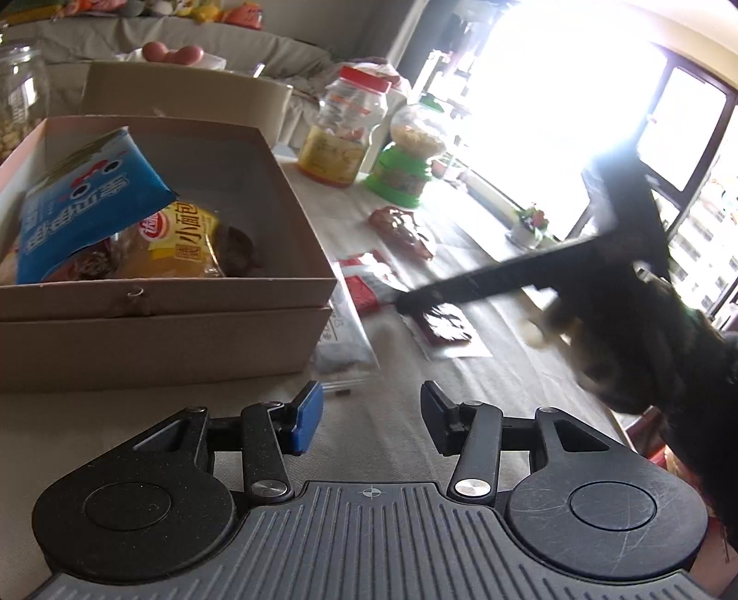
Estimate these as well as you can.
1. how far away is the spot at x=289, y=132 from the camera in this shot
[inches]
roughly 52.6in
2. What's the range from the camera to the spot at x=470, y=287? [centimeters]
roughly 18.3cm
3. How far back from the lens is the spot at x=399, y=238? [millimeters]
roughly 356mm
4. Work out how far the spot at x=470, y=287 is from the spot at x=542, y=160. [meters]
roughly 3.083m
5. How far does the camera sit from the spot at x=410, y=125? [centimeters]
roughly 40.7cm
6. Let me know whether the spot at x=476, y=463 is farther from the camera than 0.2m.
no
